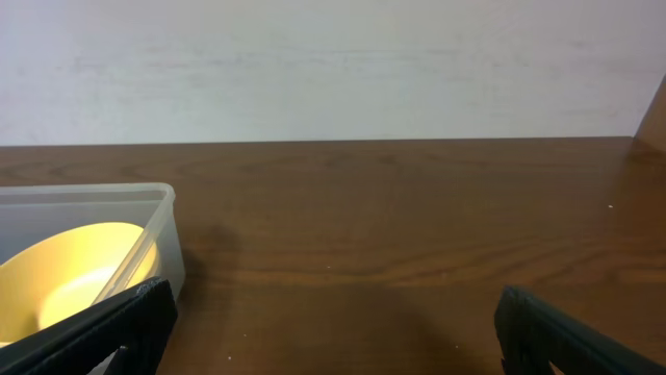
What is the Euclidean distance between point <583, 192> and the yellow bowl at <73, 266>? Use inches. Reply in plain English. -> approx 23.5in
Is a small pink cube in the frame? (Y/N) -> N
